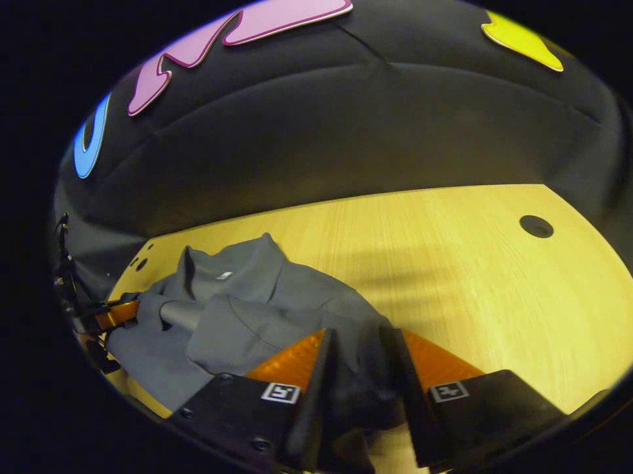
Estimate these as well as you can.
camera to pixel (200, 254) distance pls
33.1 centimetres
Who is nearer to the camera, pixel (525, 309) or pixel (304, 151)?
pixel (525, 309)
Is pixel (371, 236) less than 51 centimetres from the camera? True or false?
true
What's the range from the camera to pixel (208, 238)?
39.8 centimetres
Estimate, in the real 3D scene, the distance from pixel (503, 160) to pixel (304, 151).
31.6 centimetres
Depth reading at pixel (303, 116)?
22.7 centimetres
